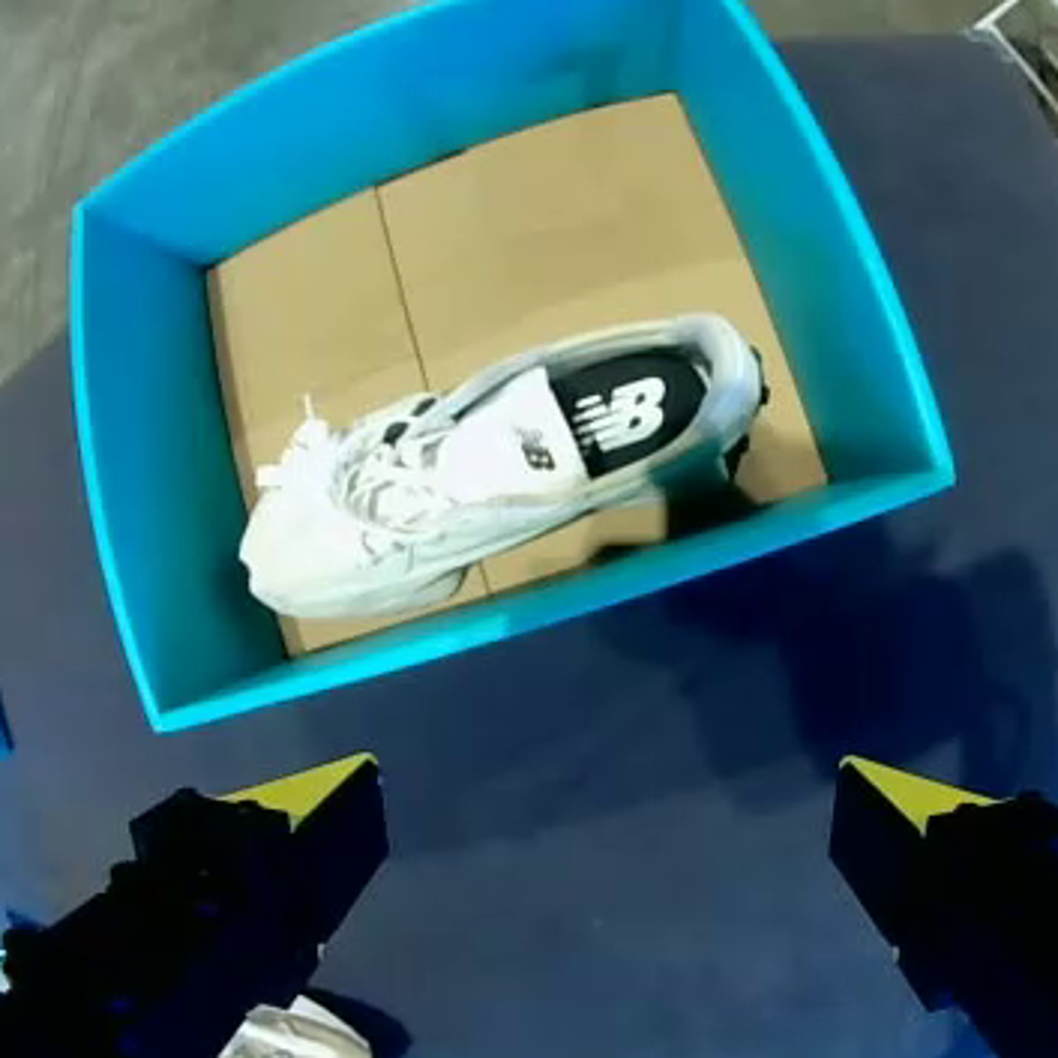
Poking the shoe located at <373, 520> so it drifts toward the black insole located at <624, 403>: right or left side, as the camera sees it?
Left
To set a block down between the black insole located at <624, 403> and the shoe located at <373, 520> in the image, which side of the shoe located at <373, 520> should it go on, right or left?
Right
